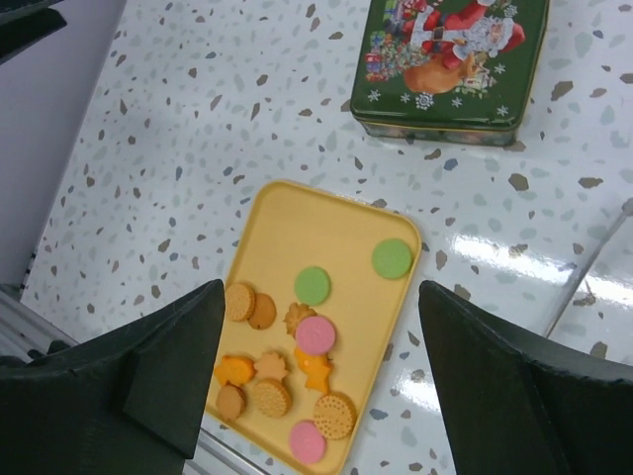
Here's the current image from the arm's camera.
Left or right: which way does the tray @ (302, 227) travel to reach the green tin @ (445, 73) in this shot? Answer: Right.
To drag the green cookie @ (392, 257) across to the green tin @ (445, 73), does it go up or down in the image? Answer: Up.
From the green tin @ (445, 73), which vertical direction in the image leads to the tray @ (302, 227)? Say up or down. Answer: Down.
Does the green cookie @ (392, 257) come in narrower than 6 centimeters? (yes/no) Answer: Yes.
